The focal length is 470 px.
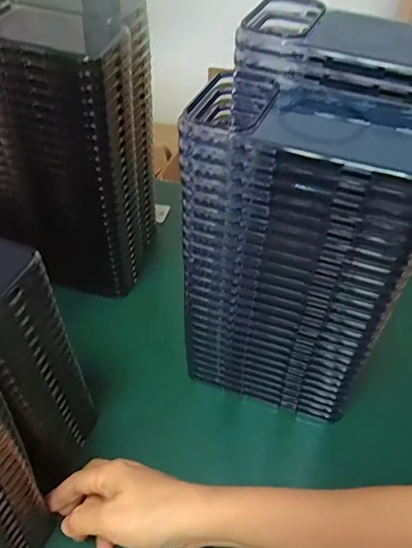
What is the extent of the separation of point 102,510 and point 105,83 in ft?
1.091

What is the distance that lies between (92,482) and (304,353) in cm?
19.8

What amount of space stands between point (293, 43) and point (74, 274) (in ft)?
1.198

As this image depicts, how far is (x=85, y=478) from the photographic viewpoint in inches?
14.00

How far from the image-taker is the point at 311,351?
1.285 ft

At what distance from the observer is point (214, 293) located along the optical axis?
392 mm

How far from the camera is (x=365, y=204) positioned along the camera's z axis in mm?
280

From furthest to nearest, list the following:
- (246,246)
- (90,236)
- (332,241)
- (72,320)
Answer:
(72,320) > (90,236) > (246,246) > (332,241)

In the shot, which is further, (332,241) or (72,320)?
(72,320)

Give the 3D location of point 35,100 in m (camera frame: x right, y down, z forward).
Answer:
(-0.142, -0.143, 0.424)

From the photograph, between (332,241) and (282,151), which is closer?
(282,151)

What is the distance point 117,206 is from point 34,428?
23.7 centimetres

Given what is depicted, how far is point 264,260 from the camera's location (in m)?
0.344

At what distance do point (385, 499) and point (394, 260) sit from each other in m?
0.163

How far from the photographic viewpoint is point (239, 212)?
0.326 meters

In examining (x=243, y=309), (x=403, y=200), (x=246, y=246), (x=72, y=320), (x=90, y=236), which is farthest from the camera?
(x=72, y=320)

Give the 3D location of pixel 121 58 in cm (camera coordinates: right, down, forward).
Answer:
(-7.0, -17.7, 41.9)

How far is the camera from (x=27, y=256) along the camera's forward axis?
0.307 metres

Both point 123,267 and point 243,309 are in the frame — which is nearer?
point 243,309

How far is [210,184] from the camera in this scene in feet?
1.055

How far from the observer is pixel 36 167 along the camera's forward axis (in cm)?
48.1

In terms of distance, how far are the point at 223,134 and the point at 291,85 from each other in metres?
0.083

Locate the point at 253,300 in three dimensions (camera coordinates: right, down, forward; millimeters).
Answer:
(38, 22, 378)
